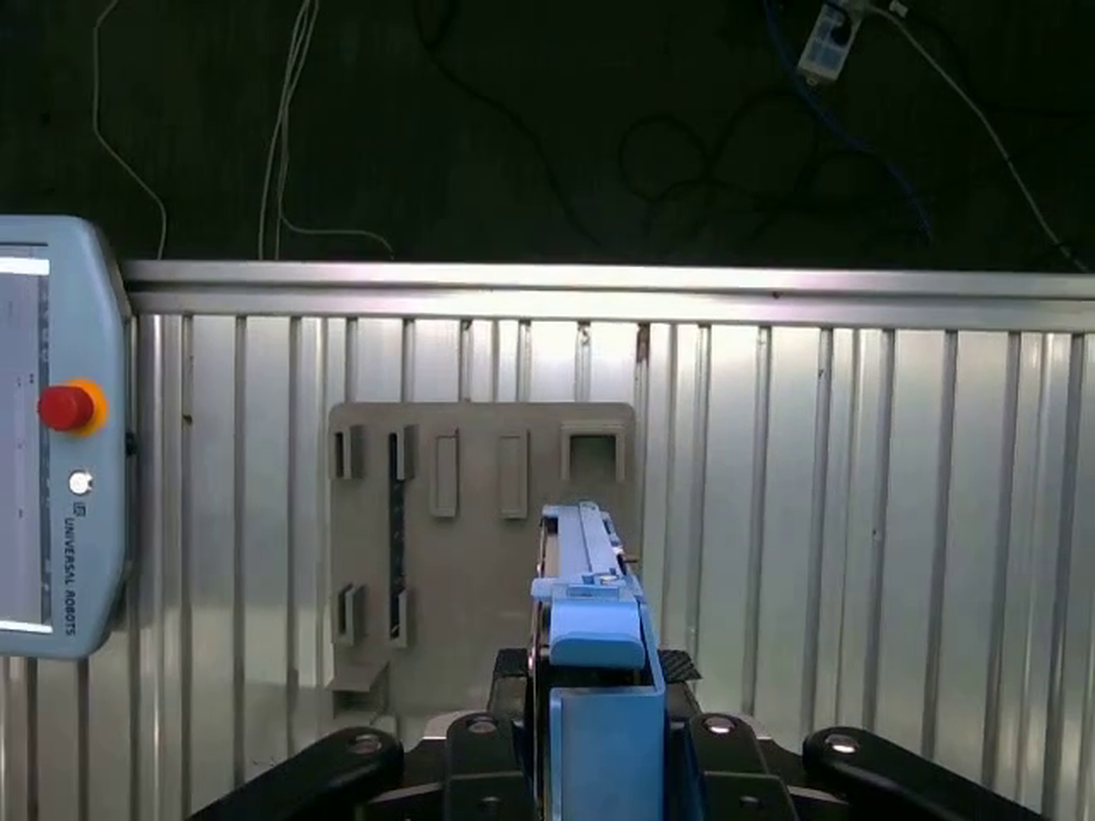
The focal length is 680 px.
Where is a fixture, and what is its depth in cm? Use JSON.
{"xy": [481, 515], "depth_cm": 45.5}
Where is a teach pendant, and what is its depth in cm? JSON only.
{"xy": [60, 437], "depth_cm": 44.1}
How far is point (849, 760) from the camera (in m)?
0.105
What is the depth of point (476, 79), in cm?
128.0
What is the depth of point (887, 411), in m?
0.445
